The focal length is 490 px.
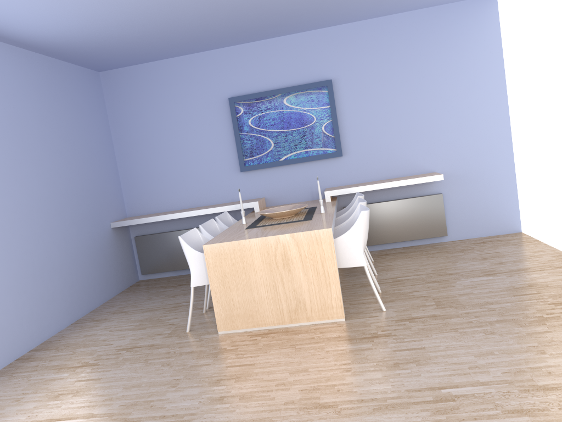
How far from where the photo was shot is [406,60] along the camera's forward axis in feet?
18.4

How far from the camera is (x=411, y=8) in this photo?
17.8 feet

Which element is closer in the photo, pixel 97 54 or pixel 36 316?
pixel 36 316

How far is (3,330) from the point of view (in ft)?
12.8

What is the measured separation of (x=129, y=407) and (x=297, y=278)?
1469 millimetres

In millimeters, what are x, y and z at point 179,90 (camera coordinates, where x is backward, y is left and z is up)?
(-5999, 1248, 1485)

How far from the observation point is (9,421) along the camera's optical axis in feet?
9.48

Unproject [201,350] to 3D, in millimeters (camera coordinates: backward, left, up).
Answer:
(-3552, 583, -1015)

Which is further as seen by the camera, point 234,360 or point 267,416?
point 234,360

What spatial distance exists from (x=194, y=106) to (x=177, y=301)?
95.7 inches

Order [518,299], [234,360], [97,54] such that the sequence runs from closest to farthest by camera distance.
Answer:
[234,360], [518,299], [97,54]

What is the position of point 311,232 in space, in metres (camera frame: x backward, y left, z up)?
(-3.63, -0.23, -0.16)

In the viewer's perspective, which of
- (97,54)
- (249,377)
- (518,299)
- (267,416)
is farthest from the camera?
(97,54)

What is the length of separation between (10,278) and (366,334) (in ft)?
9.69

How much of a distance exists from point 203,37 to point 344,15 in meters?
1.55

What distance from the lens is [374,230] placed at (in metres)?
5.82

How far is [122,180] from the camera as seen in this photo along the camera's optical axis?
6.24 m

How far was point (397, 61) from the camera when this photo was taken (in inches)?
221

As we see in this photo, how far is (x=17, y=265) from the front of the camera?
4167 millimetres

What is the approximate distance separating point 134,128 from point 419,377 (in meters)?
4.76

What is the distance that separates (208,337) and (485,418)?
2198 millimetres

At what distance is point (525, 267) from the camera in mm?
4294

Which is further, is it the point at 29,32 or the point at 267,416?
the point at 29,32
